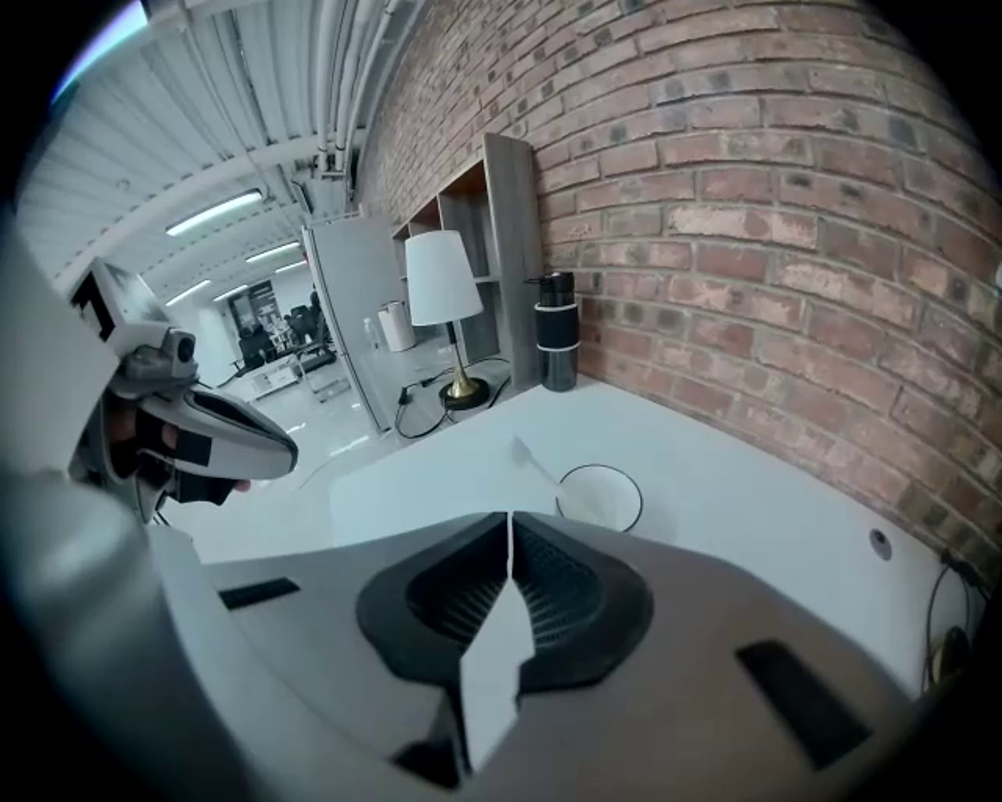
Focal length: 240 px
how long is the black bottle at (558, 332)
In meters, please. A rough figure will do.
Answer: Roughly 0.24 meters.
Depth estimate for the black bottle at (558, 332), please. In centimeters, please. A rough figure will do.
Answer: Approximately 45 centimeters.
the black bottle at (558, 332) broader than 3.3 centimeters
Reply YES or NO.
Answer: YES
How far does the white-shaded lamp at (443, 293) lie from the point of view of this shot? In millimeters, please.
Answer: Depth: 421 millimeters.
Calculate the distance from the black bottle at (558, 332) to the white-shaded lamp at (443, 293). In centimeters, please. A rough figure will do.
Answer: About 23 centimeters, straight-line.
